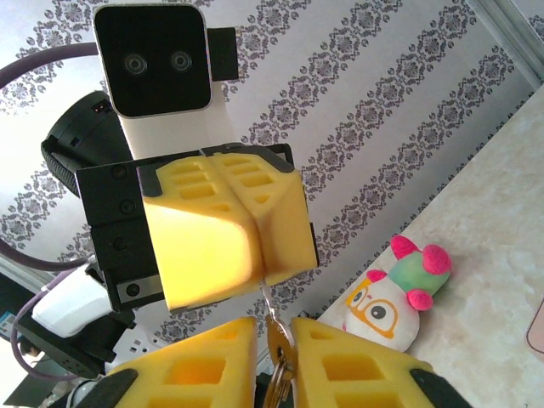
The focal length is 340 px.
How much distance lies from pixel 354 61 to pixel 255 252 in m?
0.681

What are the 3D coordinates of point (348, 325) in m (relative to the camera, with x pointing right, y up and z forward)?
(0.118, -0.181, 0.511)

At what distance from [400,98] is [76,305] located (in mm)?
672

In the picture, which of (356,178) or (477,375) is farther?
(356,178)

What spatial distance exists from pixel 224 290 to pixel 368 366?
3.7 centimetres

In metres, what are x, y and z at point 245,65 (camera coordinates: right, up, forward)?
(-0.052, 0.275, 0.646)

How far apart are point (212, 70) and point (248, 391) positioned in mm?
133

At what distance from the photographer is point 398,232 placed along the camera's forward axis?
30.25 inches

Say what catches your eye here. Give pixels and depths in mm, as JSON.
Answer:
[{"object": "padlock", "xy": [276, 341], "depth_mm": 82}]

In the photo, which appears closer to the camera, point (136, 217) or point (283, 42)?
point (136, 217)

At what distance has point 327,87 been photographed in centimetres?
67.3

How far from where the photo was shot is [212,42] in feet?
0.480

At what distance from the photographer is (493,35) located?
0.674 meters

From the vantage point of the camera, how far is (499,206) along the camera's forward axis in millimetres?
533

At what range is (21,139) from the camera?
0.633 metres

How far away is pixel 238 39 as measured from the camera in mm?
632

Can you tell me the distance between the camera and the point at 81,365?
40.4cm
